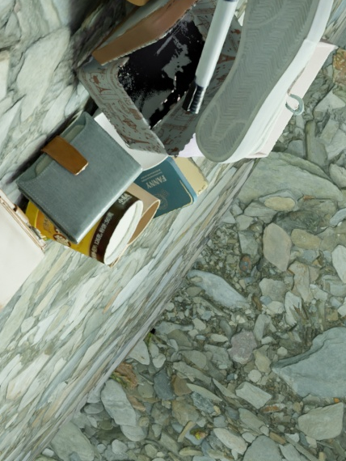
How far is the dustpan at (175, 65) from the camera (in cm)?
103.0
